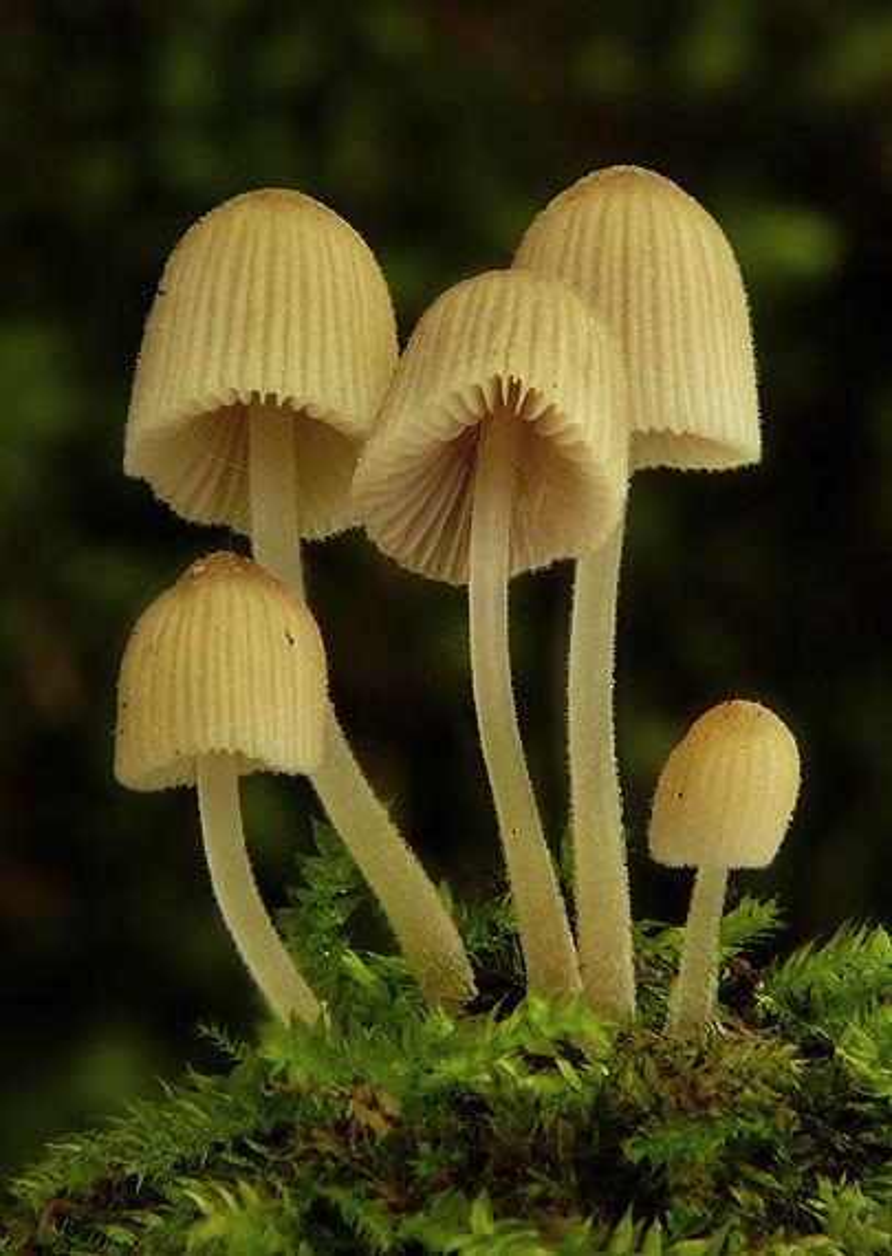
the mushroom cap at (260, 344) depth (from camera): 9 cm
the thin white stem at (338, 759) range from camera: 9 cm
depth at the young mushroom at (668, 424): 9 cm
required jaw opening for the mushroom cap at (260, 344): 1 cm
